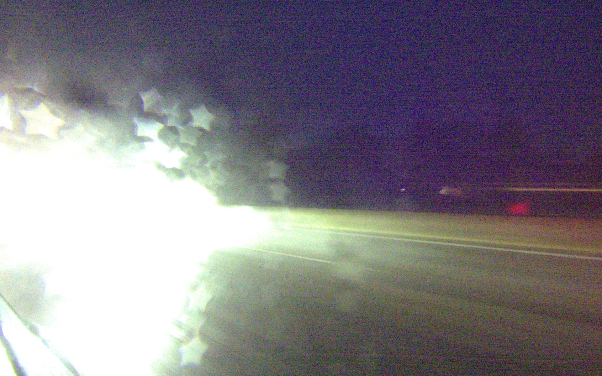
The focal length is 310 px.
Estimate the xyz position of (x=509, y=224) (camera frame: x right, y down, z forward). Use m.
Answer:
(6.12, 1.06, 8.98)

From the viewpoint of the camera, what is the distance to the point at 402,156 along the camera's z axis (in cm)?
4494

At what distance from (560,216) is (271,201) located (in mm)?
10864

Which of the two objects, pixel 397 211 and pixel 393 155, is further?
pixel 393 155

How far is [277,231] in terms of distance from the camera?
1482 cm

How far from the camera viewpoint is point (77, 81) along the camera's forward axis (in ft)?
4.03

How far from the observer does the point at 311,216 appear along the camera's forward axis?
13760mm

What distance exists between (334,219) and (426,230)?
12.3 ft

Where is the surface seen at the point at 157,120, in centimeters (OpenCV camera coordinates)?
(-94, -44, 212)

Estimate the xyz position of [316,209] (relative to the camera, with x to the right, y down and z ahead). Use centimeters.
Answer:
(88, 95, 1365)

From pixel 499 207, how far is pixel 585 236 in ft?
7.75

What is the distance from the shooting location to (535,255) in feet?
25.1

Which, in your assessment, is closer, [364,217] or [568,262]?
[568,262]

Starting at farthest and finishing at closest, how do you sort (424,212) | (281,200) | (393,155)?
(393,155) > (281,200) > (424,212)

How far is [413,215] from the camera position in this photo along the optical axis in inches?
424

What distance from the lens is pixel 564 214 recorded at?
826cm

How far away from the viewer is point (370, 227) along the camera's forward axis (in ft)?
38.5

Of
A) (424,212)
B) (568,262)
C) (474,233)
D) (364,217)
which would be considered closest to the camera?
(568,262)

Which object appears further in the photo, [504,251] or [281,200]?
[281,200]

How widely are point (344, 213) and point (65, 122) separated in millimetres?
11855

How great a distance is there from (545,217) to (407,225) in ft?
12.5

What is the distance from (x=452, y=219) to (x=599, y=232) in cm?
335

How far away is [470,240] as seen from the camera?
939 cm
